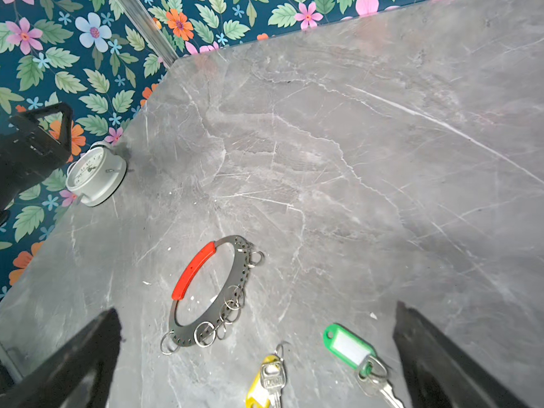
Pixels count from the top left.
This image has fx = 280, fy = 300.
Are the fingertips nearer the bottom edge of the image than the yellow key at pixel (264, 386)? No
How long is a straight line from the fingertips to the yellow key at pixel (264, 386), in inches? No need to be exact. About 9 inches
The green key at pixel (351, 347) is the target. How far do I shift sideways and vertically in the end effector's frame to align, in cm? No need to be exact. 8 centimeters right, 16 centimeters down
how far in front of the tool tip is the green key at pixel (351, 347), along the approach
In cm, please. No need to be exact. About 9 centimeters
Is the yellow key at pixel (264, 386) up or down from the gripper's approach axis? Down
